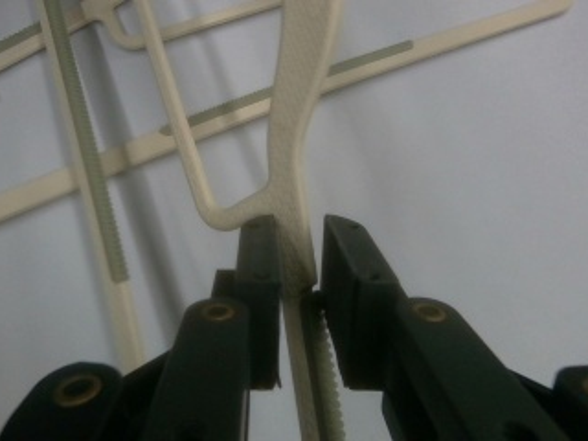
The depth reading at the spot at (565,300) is twenty-three centimetres.
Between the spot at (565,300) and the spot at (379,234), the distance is eleven centimetres.
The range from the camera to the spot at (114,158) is eighteen centimetres.
